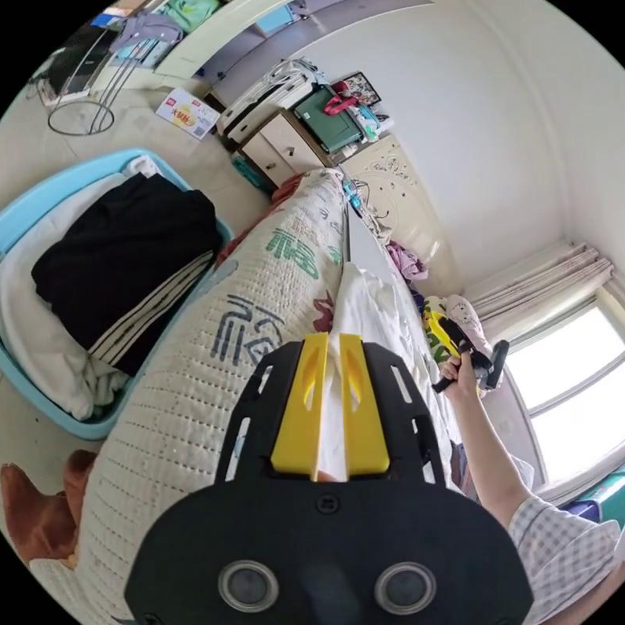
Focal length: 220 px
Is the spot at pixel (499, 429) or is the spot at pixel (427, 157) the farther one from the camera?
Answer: the spot at pixel (427, 157)
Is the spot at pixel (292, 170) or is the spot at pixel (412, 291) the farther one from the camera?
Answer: the spot at pixel (412, 291)
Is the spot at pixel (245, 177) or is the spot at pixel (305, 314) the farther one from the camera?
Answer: the spot at pixel (245, 177)
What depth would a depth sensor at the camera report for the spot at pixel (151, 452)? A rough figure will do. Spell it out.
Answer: nine centimetres
